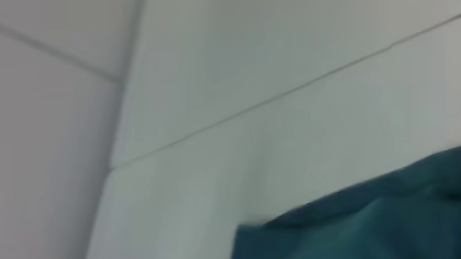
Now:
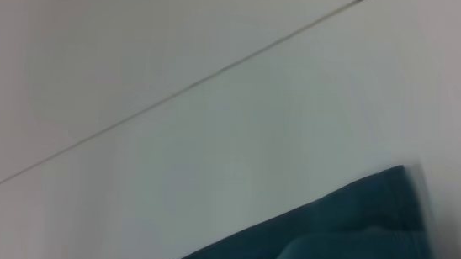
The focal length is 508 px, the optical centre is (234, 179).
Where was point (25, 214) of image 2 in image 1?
[188, 172]
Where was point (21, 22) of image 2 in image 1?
[183, 19]
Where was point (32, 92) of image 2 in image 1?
[192, 78]
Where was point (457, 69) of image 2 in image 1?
out of view
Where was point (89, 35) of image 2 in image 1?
[236, 34]
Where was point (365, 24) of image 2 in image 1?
[442, 41]
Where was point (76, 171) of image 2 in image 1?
[225, 142]
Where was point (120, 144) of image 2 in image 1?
[258, 122]
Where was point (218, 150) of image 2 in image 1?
[329, 131]
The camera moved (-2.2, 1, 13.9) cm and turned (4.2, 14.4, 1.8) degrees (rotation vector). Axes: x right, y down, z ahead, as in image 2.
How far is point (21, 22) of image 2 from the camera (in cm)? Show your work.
Same point in image 1: (183, 19)
Lens distortion: small
With the camera's turn undone = (183, 19) rotated by (-4.2, -14.4, -1.8) degrees = (45, 55)
Parallax in y = 55 - 22 = 33 px
Pixels from centre = 55 - 179 = -124 px
Depth = (focal length * move down - pixels from centre * move ahead) / parallax = (508 * 1 - (-124) * 13.9) / 33 = (508 - (-1723.6)) / 33 = 2231.6 / 33 = 67.6 cm
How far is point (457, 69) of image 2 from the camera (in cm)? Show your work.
Same point in image 1: out of view, so can't triangulate
Depth by eye ~ 25.7 cm
